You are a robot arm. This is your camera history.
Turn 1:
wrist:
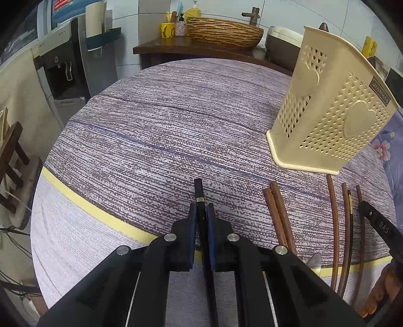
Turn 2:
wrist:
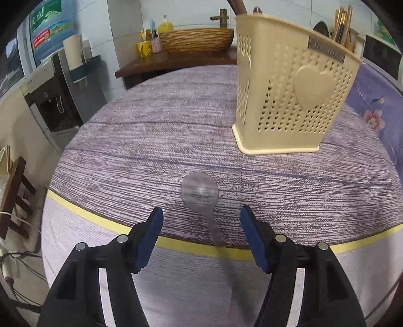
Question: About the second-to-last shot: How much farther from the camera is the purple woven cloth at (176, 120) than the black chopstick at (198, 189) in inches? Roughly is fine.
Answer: 2 in

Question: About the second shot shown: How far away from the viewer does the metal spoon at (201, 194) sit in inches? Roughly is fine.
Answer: 6 in

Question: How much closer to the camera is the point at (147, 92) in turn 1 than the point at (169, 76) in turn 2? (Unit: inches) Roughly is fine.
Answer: 6 in

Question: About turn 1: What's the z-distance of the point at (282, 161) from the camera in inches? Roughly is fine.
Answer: 7 in

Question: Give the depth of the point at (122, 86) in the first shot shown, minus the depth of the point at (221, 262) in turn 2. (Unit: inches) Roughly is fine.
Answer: 5 in

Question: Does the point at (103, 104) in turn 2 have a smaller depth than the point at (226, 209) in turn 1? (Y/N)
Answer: N

